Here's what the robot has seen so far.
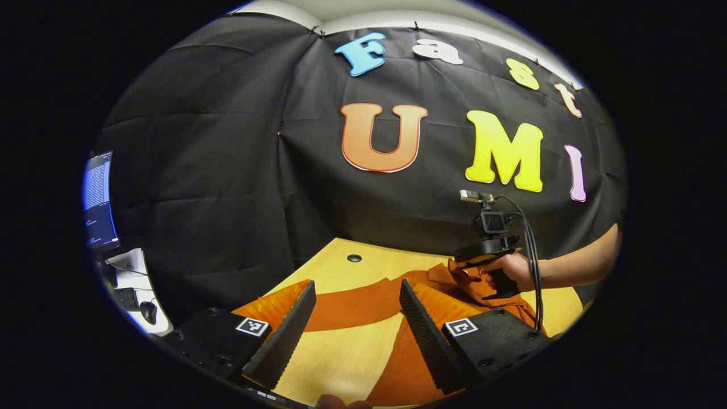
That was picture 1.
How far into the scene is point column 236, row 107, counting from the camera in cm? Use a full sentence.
Point column 236, row 107 lies at roughly 47.7 centimetres from the camera.
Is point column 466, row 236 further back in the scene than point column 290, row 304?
Yes.
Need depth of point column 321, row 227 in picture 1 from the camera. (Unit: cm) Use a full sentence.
Point column 321, row 227 in picture 1 is at a depth of 77.6 centimetres.
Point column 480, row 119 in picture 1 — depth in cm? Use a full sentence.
The depth at point column 480, row 119 in picture 1 is 45.6 centimetres.
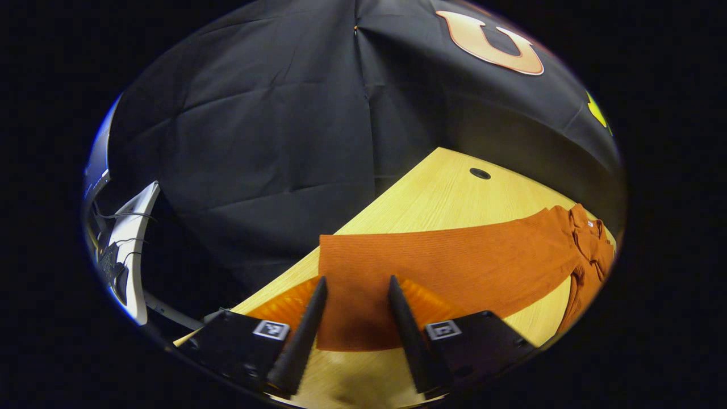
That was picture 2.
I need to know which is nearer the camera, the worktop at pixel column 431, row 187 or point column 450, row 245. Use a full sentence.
For the worktop at pixel column 431, row 187 versus point column 450, row 245, closer to the camera is point column 450, row 245.
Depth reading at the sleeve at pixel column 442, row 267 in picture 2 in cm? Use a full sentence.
The photo places the sleeve at pixel column 442, row 267 in picture 2 at a depth of 15.6 centimetres.
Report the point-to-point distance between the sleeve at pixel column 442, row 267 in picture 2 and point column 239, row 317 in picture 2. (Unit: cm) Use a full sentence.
The actual distance between the sleeve at pixel column 442, row 267 in picture 2 and point column 239, row 317 in picture 2 is close to 17.1 centimetres.
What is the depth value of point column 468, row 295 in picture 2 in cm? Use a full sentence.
Point column 468, row 295 in picture 2 is at a depth of 12.6 centimetres.
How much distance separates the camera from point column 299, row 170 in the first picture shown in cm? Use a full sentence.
Point column 299, row 170 in the first picture shown lies at roughly 67.5 centimetres from the camera.
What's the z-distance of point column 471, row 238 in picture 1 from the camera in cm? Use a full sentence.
Along the camera's viewing axis, point column 471, row 238 in picture 1 is 57.7 centimetres out.
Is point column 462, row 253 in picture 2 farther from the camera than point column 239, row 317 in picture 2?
Yes.
